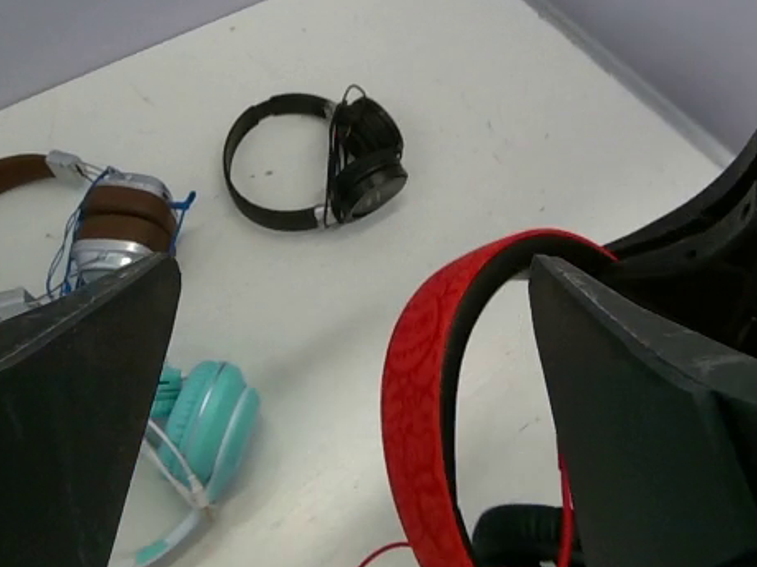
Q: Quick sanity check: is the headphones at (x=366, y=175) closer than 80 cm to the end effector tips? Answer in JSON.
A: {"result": true}
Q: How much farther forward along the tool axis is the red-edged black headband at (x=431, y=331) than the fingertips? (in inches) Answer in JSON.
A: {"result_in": 1.3}
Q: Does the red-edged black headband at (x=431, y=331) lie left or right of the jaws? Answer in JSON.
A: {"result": "right"}
